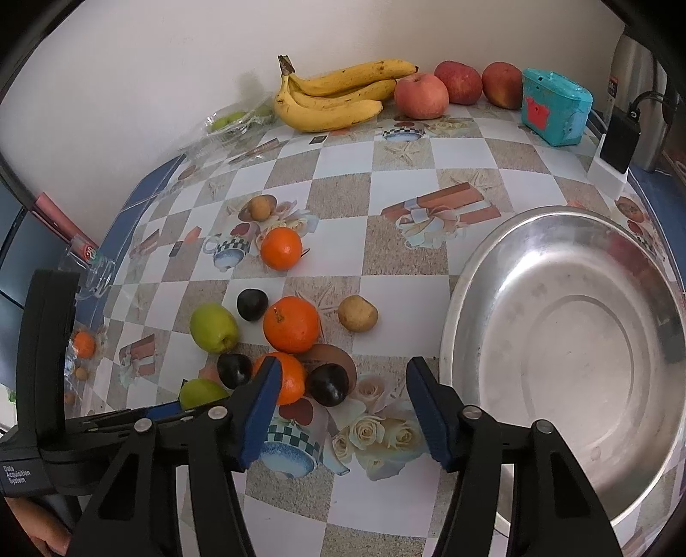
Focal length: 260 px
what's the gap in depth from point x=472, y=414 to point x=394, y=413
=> With point x=472, y=414 set to zero depth, point x=394, y=413 sits at 8.4 centimetres.
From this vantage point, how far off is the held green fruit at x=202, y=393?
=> In this image, the depth of the held green fruit at x=202, y=393 is roughly 16.1 centimetres.
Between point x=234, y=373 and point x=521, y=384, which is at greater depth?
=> Given point x=234, y=373 and point x=521, y=384, the farther one from the lens is point x=234, y=373.
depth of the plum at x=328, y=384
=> The range from the camera to the plum at x=328, y=384 is 15.1 centimetres.
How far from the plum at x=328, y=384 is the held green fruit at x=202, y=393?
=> Taking depth into account, the held green fruit at x=202, y=393 and the plum at x=328, y=384 are 9.5 centimetres apart.
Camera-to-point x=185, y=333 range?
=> The camera depth at point x=185, y=333 is 23.0 centimetres.
